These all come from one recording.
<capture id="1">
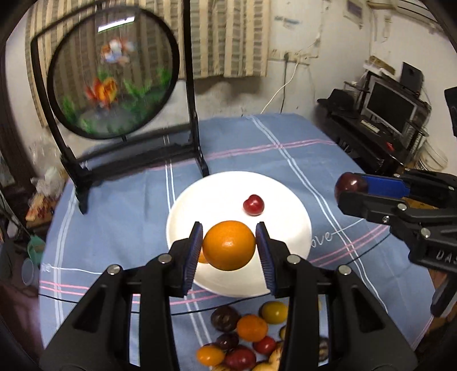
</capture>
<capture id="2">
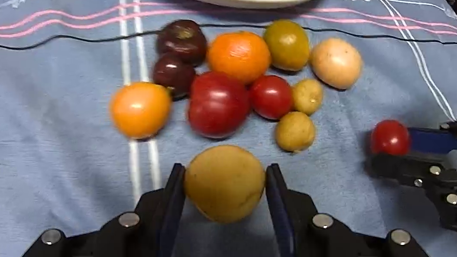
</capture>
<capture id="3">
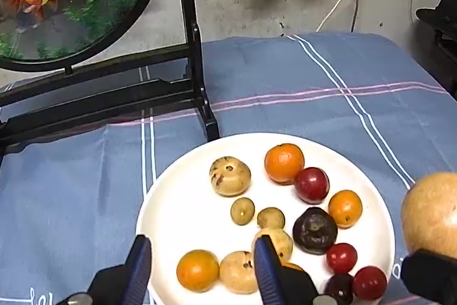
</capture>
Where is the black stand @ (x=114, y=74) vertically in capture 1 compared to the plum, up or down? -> up
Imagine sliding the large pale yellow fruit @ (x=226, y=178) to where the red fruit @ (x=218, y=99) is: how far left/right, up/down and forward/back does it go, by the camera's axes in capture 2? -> left by 0.4 cm, up by 3.3 cm, forward by 4.9 cm
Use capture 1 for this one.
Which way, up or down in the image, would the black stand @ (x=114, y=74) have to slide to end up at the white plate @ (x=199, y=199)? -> down
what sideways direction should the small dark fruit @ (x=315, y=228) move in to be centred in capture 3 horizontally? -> left
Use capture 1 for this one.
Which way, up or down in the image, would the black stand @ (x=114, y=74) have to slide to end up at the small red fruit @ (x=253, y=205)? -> down
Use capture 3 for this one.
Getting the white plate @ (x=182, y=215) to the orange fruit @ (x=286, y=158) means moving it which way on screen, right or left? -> right
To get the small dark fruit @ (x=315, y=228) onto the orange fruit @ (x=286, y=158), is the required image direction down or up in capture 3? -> up
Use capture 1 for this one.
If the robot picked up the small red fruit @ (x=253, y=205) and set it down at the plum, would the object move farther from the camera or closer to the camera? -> closer
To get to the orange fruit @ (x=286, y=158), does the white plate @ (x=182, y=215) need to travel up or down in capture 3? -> up
